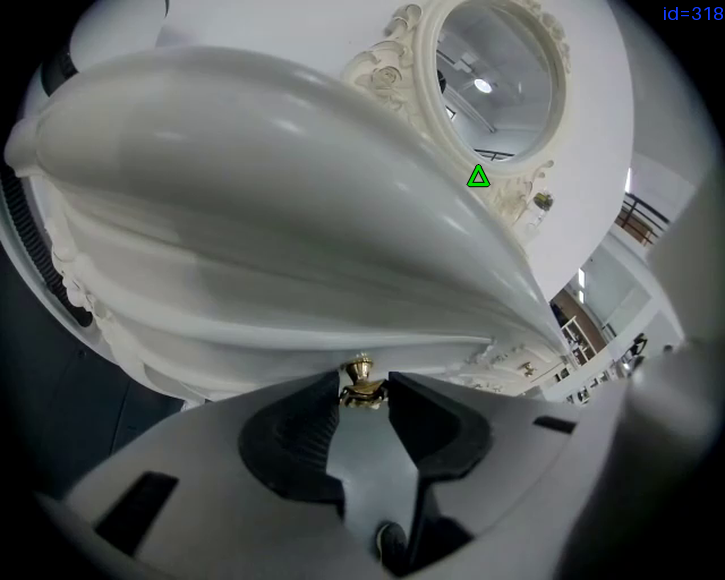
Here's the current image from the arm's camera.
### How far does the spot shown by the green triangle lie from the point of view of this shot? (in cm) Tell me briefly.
I'd say 36.0cm.

